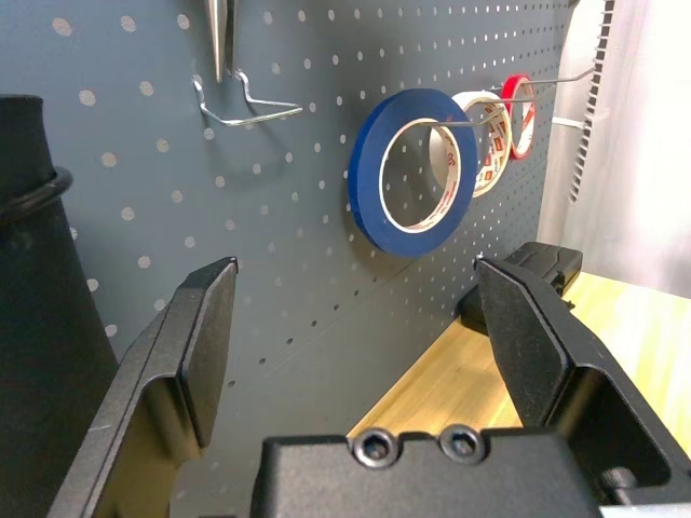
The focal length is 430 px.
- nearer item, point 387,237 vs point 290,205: Point 290,205.
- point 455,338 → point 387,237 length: 9.5 in.
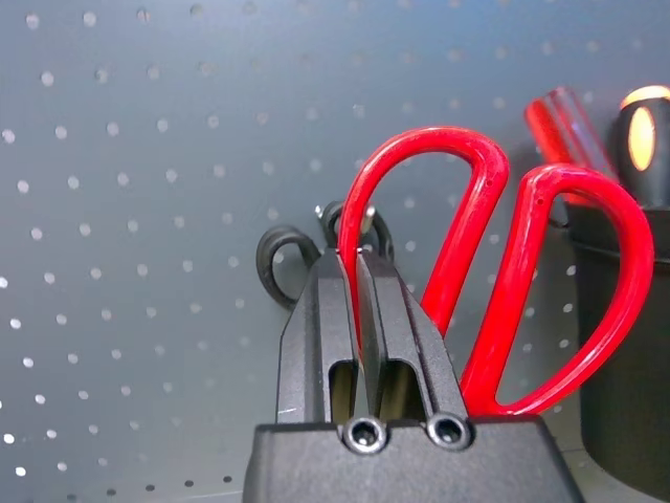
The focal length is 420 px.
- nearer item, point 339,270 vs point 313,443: Point 313,443.
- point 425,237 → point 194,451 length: 7.1 in.
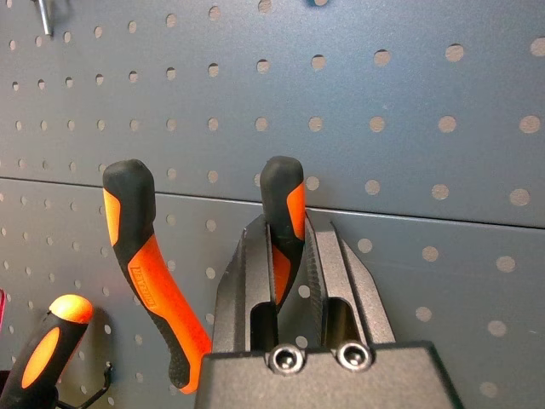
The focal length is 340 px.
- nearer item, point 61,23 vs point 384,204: Point 384,204.
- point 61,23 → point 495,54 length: 8.2 in.
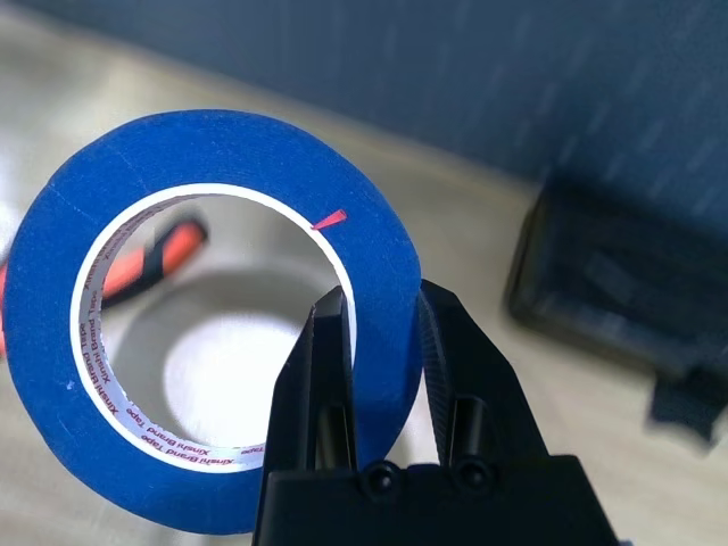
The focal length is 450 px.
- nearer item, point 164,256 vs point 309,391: Point 309,391.
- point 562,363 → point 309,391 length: 7.9 in.
